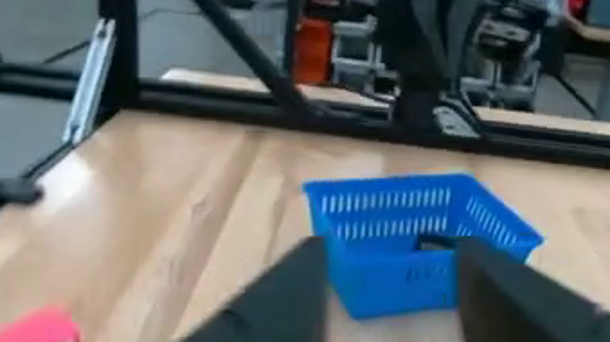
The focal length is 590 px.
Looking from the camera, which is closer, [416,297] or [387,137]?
[416,297]

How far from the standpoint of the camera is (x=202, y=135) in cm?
67.0

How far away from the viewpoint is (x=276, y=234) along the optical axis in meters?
0.495

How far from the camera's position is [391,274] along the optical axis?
0.384 meters

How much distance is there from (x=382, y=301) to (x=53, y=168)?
13.80 inches

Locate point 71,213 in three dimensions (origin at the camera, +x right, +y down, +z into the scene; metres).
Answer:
(-0.195, 0.035, 0.498)

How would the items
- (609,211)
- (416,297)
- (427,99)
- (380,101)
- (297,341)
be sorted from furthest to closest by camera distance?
(380,101) > (427,99) > (609,211) > (416,297) > (297,341)

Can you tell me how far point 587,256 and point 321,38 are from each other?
1982mm

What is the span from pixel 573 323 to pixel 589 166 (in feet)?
2.246

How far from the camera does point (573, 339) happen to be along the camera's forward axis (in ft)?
0.212

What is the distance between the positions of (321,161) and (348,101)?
156mm

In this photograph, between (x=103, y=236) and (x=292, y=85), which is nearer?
(x=103, y=236)

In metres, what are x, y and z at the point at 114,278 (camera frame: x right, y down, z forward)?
(-0.136, 0.077, 0.426)

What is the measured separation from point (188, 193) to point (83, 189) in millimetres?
93

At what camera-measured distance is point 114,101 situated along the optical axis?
2.302 feet

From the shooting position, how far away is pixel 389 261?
14.83 inches

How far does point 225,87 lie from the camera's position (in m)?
0.761

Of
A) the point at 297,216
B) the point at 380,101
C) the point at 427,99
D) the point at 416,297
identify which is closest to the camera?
the point at 416,297

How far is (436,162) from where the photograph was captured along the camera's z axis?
658 millimetres

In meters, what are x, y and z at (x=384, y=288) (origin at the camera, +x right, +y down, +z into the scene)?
(0.054, 0.079, 0.391)

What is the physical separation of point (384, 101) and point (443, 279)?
41.8 cm

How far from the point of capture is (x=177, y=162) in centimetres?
60.3
